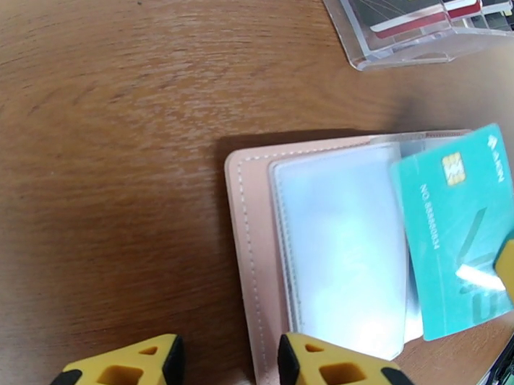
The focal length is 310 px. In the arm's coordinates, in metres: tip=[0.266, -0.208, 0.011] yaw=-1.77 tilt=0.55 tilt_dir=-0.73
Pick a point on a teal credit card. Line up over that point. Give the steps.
Teal credit card: pixel (451, 231)
Where the gripper would land: (238, 333)
Gap right in the image: about 0.073 m
Gap up in the image: about 0.034 m
Image right, in the arm's axes = (cos(yaw), sin(yaw)) = (cos(-1.77), sin(-1.77)) = (-0.198, -0.980)
Image up, in the arm's axes = (-sin(yaw), cos(yaw)) = (0.980, -0.198)
Move = gap right * image right + gap up * image up = 0.073 * (-0.198, -0.980) + 0.034 * (0.980, -0.198) = (0.019, -0.078) m
Target = tip + move = (0.266, -0.208) + (0.019, -0.078) = (0.285, -0.286) m
Length of the move = sqrt(0.019^2 + (-0.078)^2) = 0.080 m
Already lined up (within 0.02 m)? 0.080 >= 0.02, so no
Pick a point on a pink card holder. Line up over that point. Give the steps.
Pink card holder: pixel (244, 253)
Where the gripper would land: (238, 333)
Gap right in the image: about 0.000 m
Gap up in the image: about 0.030 m
Image right, in the arm's axes = (cos(yaw), sin(yaw)) = (cos(-1.77), sin(-1.77)) = (-0.198, -0.980)
Image up, in the arm's axes = (-sin(yaw), cos(yaw)) = (0.980, -0.198)
Move = gap right * image right + gap up * image up = 0.000 * (-0.198, -0.980) + 0.030 * (0.980, -0.198) = (0.029, -0.006) m
Target = tip + move = (0.266, -0.208) + (0.029, -0.006) = (0.295, -0.214) m
Length of the move = sqrt(0.029^2 + (-0.006)^2) = 0.030 m
Already lined up (within 0.02 m)? 0.030 >= 0.02, so no
